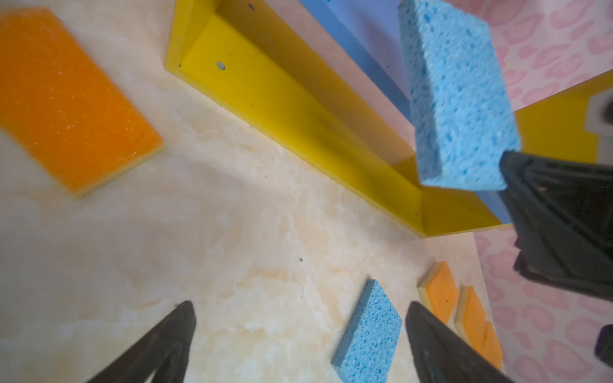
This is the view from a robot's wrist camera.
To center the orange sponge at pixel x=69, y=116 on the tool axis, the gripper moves 15.6 centimetres to the left and 6.5 centimetres up.
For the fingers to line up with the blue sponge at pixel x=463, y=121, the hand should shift 9.6 centimetres to the right.
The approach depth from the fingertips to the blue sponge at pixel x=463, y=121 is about 6.3 centimetres.
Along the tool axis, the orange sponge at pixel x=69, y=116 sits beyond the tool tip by 9.4 centimetres.
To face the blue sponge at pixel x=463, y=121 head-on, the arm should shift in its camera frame up.
